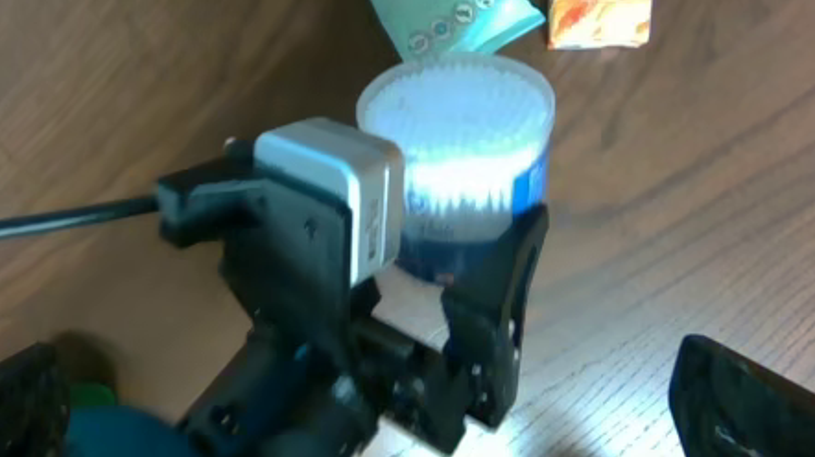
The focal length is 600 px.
Q: Measuring the gap starting at the gripper and ending at the teal wipes pack, which direction would the ruler point, from the camera's view, right or left?
A: right
Q: If a perception system reported the teal wipes pack's side relative to the gripper in the camera view with left and right swapped by a bug, which side would it report, right or left?
A: left
